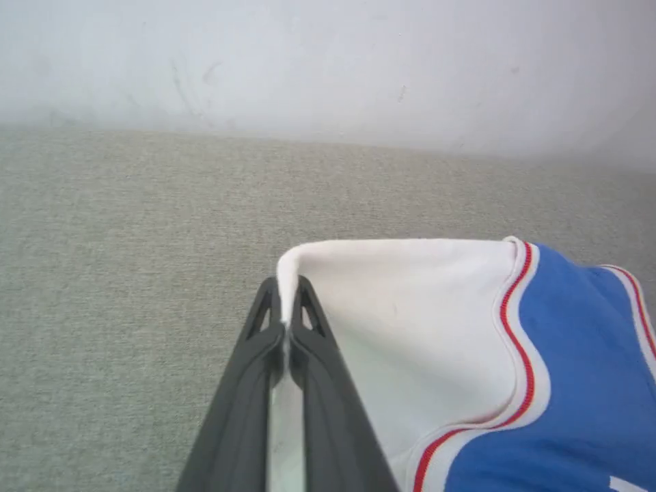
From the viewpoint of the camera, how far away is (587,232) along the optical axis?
33.1 centimetres

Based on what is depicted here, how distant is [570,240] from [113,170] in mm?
392

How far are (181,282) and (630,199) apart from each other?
474 millimetres

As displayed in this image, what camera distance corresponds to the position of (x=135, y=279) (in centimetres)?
19.8

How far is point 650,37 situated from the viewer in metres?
0.387

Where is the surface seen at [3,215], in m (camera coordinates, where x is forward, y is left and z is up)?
(0.206, 0.218, 0.020)

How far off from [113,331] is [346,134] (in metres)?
0.372

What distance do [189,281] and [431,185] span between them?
0.230 meters

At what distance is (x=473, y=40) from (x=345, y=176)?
22.4 cm

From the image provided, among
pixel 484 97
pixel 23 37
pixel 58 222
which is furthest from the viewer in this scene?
pixel 484 97

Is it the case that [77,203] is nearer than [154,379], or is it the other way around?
[154,379]

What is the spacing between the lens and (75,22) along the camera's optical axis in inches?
11.68

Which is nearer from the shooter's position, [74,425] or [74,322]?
[74,425]

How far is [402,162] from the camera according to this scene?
0.342 metres

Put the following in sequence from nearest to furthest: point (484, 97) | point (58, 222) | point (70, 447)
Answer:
point (70, 447) < point (58, 222) < point (484, 97)

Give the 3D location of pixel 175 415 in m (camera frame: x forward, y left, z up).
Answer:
(0.162, 0.075, -0.083)

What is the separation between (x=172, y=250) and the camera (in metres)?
0.216

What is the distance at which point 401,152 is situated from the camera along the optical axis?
357 millimetres

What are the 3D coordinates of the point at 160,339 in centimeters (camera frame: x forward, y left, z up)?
(18.1, 9.2, -5.2)

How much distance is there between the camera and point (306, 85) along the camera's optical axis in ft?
1.287

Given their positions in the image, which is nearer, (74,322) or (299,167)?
(74,322)

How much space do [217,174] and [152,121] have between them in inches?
8.23

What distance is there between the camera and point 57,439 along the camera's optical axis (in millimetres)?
145
